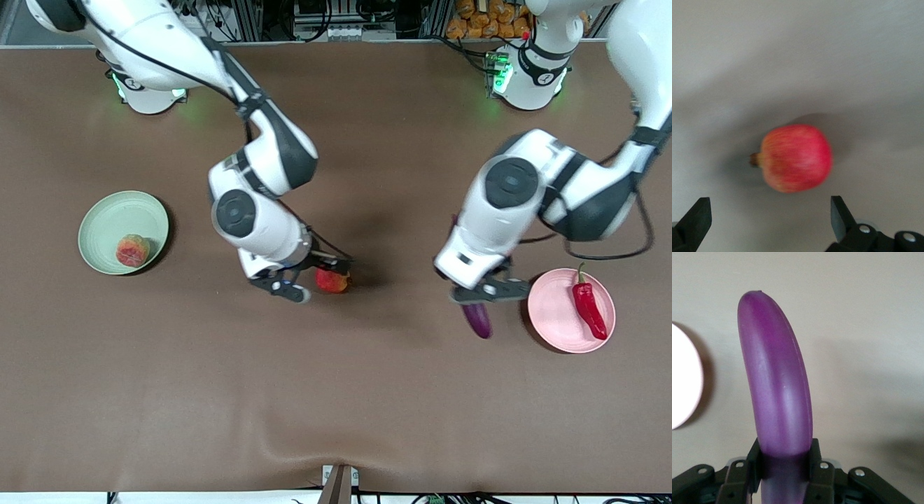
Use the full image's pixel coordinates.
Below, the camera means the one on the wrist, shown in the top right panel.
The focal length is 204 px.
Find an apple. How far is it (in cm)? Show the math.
Pixel: (796, 158)
Opposite edges: (766, 182), (822, 134)
Apparent size = sqrt((822 - 766)**2 + (182 - 134)**2) = 74 px
True size ~ 7.5 cm
Distance from the camera = focal length * true size / apparent size = 204 * 7.5 / 74 = 20.7 cm
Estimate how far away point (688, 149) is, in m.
0.310
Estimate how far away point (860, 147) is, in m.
0.238
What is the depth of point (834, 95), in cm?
22.9
